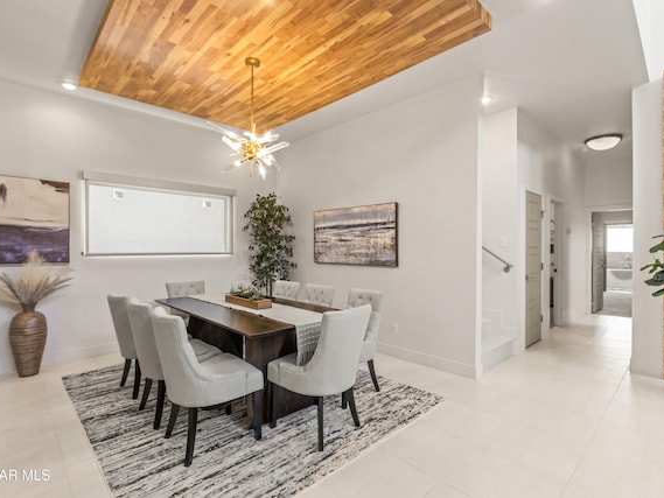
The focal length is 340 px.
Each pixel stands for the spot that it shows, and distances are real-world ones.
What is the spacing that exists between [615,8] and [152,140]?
5154 mm

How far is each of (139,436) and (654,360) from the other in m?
4.88

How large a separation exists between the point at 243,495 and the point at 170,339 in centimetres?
97

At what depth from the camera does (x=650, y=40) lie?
3.45m

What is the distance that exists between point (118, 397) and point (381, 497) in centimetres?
255

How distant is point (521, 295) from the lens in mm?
4428

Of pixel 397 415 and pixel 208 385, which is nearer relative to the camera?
pixel 208 385

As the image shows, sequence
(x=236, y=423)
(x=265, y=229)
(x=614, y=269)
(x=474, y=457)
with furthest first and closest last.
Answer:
(x=614, y=269) > (x=265, y=229) > (x=236, y=423) > (x=474, y=457)

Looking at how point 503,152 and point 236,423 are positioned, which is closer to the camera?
point 236,423

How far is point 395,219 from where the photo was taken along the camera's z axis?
13.9 ft

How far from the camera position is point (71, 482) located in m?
2.06

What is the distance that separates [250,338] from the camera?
254 cm

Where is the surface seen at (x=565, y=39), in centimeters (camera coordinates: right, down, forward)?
(198, -178, 285)

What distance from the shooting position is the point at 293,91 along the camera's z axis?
12.7 feet

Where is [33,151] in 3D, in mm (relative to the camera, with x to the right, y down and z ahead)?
(-3417, -1124, 4048)

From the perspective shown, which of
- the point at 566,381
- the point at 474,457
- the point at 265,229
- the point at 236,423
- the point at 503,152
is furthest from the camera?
the point at 265,229

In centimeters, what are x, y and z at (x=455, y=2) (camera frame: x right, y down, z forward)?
(87, -173, 239)

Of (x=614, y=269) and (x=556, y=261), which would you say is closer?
(x=556, y=261)

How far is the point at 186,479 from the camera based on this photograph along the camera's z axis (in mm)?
2048

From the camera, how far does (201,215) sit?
5.38 m

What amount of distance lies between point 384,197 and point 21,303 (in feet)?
13.9

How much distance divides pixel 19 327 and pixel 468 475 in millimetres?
4443

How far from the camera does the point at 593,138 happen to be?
5.32 m
